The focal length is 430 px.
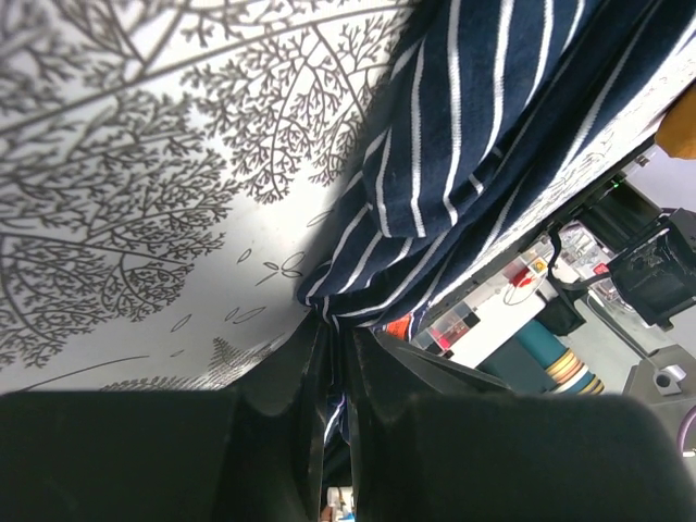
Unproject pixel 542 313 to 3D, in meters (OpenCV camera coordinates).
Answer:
(1.223, 0.294, 2.559)

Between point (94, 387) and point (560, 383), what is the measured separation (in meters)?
2.76

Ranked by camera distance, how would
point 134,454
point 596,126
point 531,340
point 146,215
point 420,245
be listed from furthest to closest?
point 531,340 → point 420,245 → point 596,126 → point 146,215 → point 134,454

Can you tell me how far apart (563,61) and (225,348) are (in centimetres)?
10.6

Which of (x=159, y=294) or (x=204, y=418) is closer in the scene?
(x=204, y=418)

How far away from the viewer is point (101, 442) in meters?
0.03

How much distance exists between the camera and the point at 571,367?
2.43 metres

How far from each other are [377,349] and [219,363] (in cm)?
5.3

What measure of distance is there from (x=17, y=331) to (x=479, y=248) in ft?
0.32

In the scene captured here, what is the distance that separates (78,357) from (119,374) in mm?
17

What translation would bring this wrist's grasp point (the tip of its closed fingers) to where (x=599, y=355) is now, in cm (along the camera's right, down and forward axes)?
(162.4, 54.3, 248.3)

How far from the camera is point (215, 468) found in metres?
0.04

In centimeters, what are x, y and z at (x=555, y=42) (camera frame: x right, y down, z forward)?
(3.6, -3.7, 7.1)

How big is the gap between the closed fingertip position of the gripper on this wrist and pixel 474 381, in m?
0.09

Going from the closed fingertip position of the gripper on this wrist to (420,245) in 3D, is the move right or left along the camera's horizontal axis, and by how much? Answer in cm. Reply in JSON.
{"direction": "right", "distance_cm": 2.0}

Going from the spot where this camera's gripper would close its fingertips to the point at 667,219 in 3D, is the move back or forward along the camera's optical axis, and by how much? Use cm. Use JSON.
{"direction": "forward", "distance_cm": 25.7}

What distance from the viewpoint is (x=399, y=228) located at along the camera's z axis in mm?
90

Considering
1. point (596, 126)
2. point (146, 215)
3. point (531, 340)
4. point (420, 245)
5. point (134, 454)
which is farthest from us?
point (531, 340)

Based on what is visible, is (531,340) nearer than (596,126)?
No

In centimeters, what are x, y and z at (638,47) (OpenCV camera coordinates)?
(5.1, -3.7, 7.2)

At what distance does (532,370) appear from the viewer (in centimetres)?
246.4

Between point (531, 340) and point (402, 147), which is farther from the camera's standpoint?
point (531, 340)

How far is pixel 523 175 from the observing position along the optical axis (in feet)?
0.31

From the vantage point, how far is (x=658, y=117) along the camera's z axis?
13.75 inches

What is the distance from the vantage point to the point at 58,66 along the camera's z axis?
0.126ft

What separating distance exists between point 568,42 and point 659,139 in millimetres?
368

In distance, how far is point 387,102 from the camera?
7.7 cm
